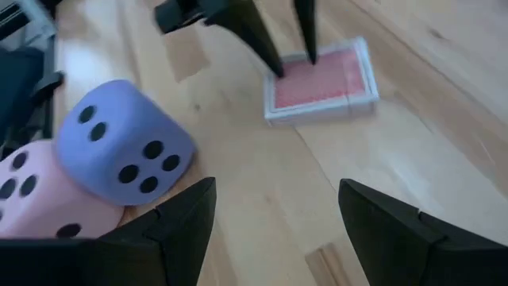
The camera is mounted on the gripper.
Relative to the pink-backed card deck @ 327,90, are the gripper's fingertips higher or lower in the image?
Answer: In the image, the gripper's fingertips appear lower than the pink-backed card deck @ 327,90.
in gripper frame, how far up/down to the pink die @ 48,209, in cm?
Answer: It's 5.4cm down in the gripper's frame.
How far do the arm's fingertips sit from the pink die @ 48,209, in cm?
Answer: Roughly 18.0cm.
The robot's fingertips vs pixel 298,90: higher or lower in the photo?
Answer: In the photo, the robot's fingertips appear lower than pixel 298,90.
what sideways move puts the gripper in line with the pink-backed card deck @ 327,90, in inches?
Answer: Maybe 2.1in to the right.
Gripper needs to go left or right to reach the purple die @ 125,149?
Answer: My answer: left.
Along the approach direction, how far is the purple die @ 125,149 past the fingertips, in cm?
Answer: 7.7cm along the approach axis.
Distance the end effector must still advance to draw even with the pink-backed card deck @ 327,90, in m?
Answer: 0.131m.
